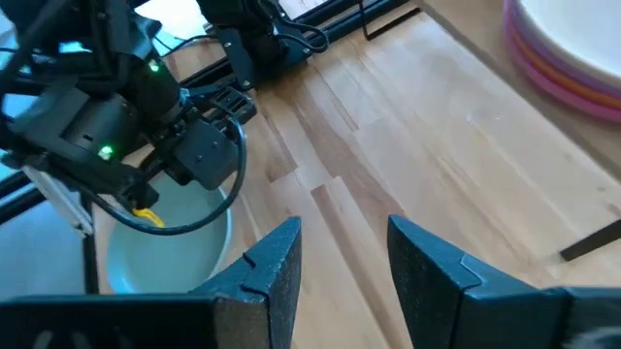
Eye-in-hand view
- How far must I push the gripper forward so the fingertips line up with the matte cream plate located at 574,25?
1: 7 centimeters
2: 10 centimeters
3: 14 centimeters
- 3
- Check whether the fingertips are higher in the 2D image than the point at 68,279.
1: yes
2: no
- 1
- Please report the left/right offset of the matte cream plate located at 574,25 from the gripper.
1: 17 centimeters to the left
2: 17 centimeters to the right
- 2
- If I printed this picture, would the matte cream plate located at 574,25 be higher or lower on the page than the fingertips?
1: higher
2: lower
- 1
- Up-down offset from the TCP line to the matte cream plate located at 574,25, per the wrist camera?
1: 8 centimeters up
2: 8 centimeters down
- 1
